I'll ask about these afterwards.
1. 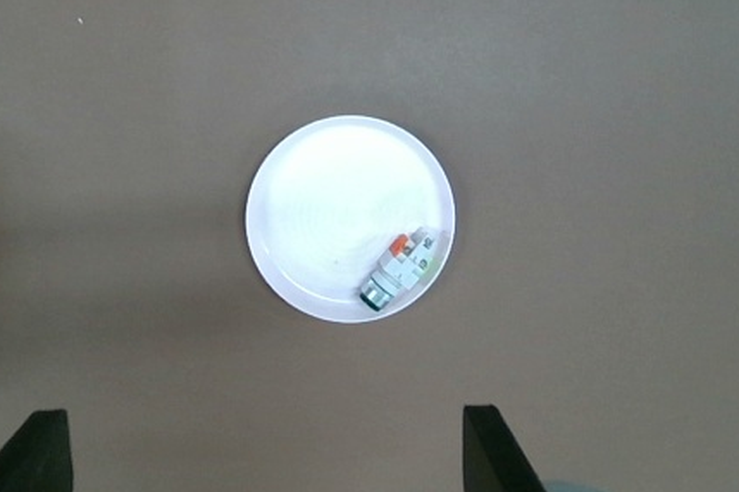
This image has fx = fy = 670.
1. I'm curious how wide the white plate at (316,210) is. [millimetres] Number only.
187
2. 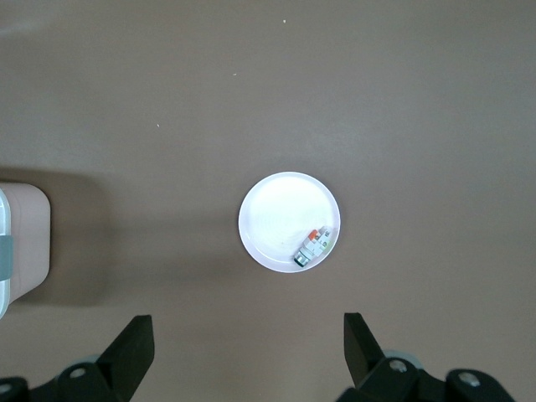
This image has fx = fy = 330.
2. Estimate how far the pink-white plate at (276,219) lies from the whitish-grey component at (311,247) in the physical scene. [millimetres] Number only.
83
